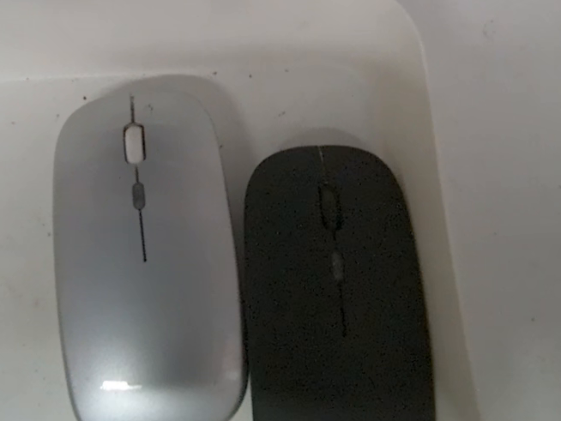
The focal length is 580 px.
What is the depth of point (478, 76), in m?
0.235
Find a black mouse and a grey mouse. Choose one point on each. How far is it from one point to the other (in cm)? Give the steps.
Black mouse: at (337, 338), depth ≈ 17.8 cm
Grey mouse: at (142, 216), depth ≈ 18.4 cm
Difference in the image plane ≈ 7.0 cm
Depth difference = 18.4 - 17.8 = 0.6 cm
Straight-line distance = √(difference in the image plane² + depth difference²) = √(7.0² + 0.6²) = 7.0 cm
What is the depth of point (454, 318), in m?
0.186
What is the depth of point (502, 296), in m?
0.209
